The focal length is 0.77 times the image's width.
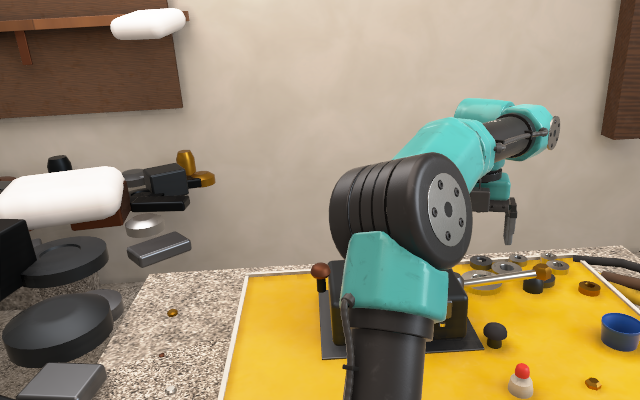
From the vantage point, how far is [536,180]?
3.033 m

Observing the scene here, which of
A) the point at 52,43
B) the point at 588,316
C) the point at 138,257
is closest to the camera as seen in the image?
the point at 588,316

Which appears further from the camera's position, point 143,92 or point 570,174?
point 570,174

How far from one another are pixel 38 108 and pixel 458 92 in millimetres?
2341

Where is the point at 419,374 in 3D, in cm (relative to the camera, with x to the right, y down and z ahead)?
(8.5, 14.8, 42.4)

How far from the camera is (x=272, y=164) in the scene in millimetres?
2948

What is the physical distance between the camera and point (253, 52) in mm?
2720

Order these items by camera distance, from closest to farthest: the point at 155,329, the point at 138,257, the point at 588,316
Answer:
1. the point at 588,316
2. the point at 155,329
3. the point at 138,257

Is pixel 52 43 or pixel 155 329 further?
pixel 52 43

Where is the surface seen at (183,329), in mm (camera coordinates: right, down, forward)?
(-397, 377, 1450)

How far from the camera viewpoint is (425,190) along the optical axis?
1.416 feet

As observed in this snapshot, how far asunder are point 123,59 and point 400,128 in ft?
5.158

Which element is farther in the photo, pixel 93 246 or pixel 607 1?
pixel 607 1

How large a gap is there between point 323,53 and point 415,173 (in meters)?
2.433

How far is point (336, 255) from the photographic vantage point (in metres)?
3.173

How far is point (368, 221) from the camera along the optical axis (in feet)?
1.472

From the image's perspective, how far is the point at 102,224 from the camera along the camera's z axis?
7.168 ft

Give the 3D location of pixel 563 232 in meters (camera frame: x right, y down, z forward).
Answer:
(1.546, 0.206, 3.163)

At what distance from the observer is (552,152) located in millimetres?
2973

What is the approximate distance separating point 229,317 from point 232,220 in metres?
1.610

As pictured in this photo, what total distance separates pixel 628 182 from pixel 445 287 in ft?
10.389

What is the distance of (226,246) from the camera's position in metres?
3.128

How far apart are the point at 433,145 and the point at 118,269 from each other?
9.972 feet
